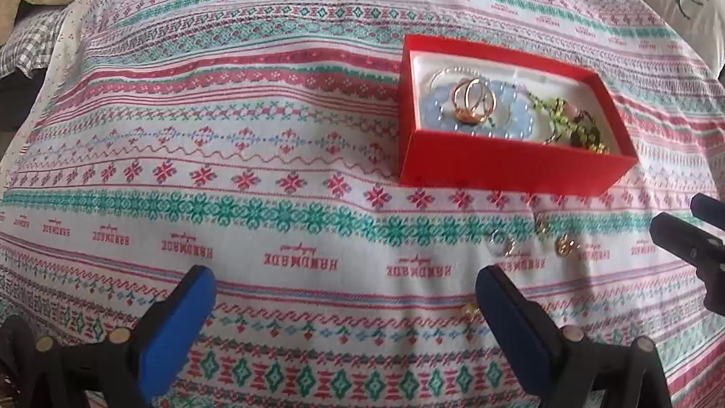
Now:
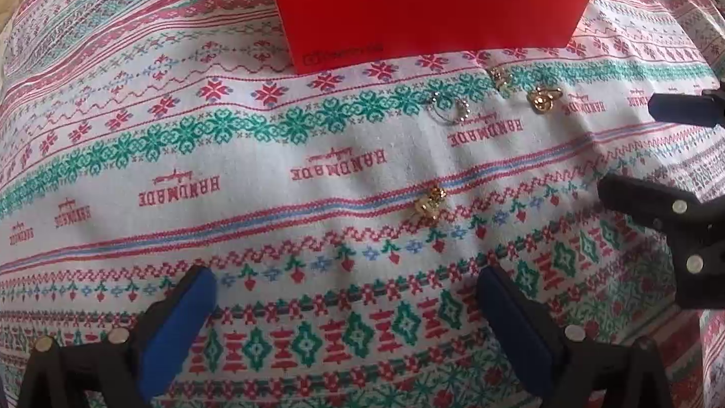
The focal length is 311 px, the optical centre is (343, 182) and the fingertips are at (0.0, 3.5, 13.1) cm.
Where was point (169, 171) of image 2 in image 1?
[296, 243]
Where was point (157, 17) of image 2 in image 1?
[280, 77]
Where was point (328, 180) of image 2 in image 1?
[410, 279]
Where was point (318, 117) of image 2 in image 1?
[412, 229]
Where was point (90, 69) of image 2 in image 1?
[205, 104]
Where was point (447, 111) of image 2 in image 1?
[499, 245]
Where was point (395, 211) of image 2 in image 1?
[448, 309]
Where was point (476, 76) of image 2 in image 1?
[525, 220]
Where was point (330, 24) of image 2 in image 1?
[440, 164]
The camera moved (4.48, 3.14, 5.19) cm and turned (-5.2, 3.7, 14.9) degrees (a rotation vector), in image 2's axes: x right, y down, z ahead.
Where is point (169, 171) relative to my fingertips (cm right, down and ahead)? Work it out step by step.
Match in image 1: (296, 243)
Lens distortion: too large to triangulate
Depth by eye ~ 11.8 cm
Right of the camera ~ -7.4 cm
Down from the camera ~ -0.5 cm
From the fingertips = (right, down, depth) - fingertips = (-7.4, -0.5, 11.8) - (0.0, 3.5, 13.1) = (-7.4, -4.0, -1.3) cm
Between the fingers? no
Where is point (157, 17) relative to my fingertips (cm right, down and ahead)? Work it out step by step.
Match in image 1: (280, 77)
Lens distortion: too large to triangulate
Depth by eye ~ 17.0 cm
Right of the camera ~ -13.4 cm
Down from the camera ~ -11.9 cm
From the fingertips = (right, down, depth) - fingertips = (-13.4, -11.9, 17.0) - (0.0, 3.5, 13.1) = (-13.4, -15.4, 3.9) cm
Between the fingers? no
